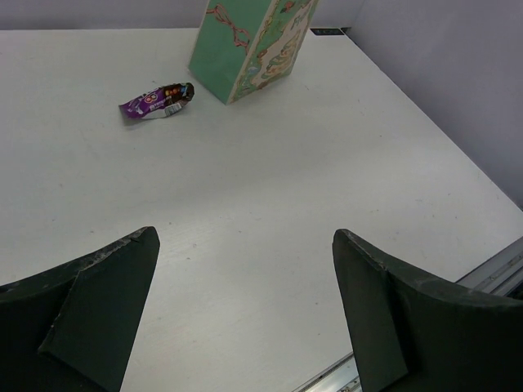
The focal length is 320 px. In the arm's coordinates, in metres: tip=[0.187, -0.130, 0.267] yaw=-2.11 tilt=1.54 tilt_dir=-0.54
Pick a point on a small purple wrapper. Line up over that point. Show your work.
Small purple wrapper: at (157, 100)
Where the gripper would land: (183, 353)
Gap right in the picture ≈ -0.098 m
Gap up in the picture ≈ 0.355 m
Picture right, in the arm's axes = (cos(yaw), sin(yaw)) = (cos(-2.11), sin(-2.11)) = (-0.513, -0.858)
Picture up, in the arm's axes = (-sin(yaw), cos(yaw)) = (0.858, -0.513)
Move = gap right × picture right + gap up × picture up = -0.098 × (-0.513, -0.858) + 0.355 × (0.858, -0.513) = (0.355, -0.098) m
Goal = tip + move = (0.187, -0.130) + (0.355, -0.098) = (0.542, -0.228) m
Length of the move = √(0.355² + (-0.098)²) = 0.368 m
Already lined up (within 0.02 m)? 0.368 ≥ 0.02, so no
